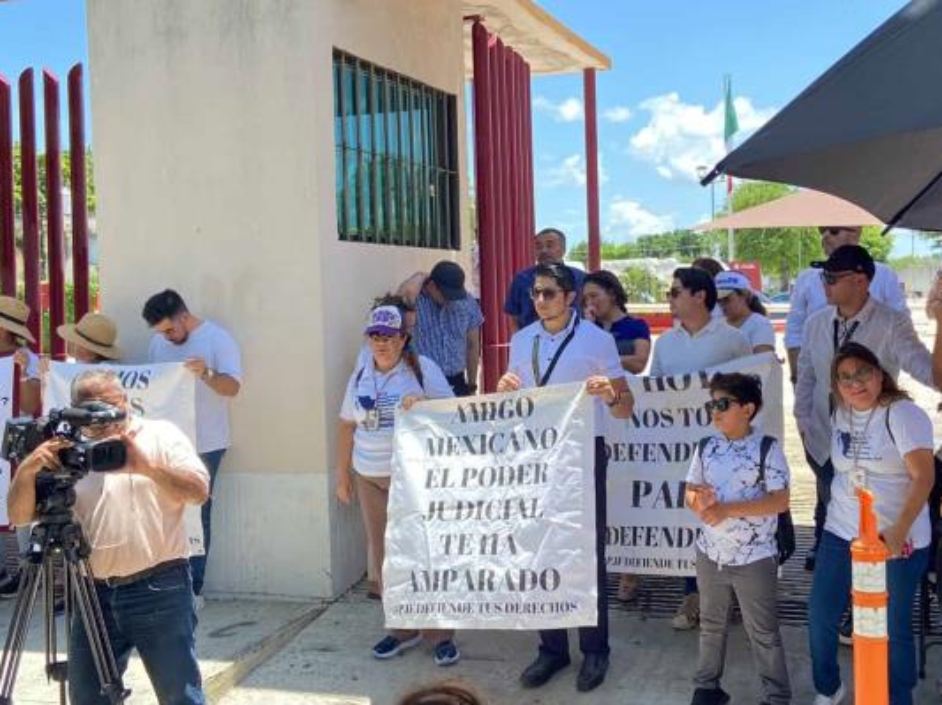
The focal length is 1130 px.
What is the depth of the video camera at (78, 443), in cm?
353.5
